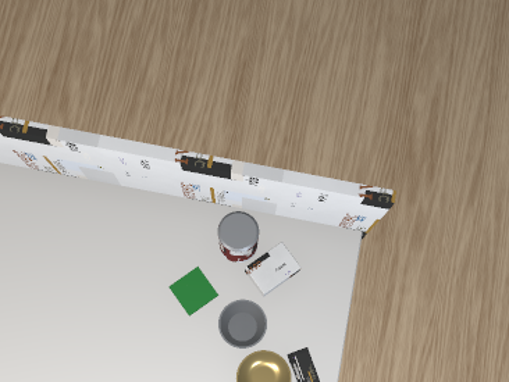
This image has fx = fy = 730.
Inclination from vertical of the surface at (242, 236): 90°
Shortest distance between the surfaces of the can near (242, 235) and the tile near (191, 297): 0.047 m
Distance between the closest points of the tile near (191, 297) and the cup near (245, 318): 0.039 m
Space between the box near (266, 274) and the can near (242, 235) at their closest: 0.012 m
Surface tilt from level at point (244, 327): 0°
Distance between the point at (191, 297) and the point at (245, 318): 0.099 m
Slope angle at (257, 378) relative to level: 1°
